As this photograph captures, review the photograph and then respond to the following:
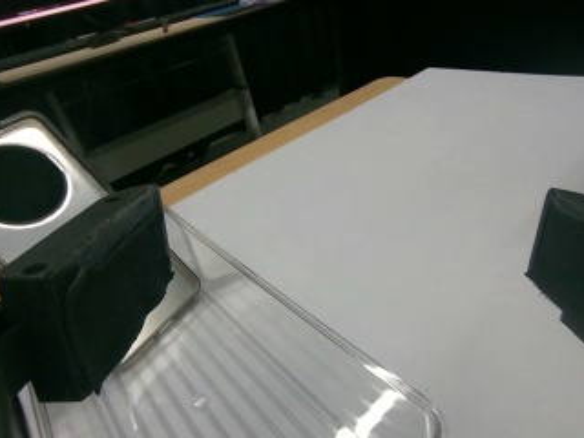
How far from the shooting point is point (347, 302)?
0.27m

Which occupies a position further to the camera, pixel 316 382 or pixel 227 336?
pixel 227 336

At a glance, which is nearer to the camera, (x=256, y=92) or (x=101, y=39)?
(x=101, y=39)

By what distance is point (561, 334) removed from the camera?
0.685 ft

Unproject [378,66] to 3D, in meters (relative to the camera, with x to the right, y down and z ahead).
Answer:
(0.342, -0.597, 1.528)

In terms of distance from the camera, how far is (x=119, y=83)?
1.80 metres

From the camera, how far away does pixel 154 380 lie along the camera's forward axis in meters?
0.25

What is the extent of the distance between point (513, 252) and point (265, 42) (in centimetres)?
232.3

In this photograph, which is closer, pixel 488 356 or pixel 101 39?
pixel 488 356

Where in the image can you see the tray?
(300,364)

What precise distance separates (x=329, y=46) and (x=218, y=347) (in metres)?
2.63

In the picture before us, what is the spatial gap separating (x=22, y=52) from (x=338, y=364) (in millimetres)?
1632

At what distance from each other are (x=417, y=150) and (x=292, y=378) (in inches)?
11.26

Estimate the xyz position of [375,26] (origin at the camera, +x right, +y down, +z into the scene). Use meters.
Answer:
(0.311, -0.717, 1.452)

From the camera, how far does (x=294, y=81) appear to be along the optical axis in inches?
99.50

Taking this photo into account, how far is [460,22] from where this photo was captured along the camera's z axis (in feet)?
4.13

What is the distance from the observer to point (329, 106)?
0.65 m

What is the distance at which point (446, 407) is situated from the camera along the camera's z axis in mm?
192
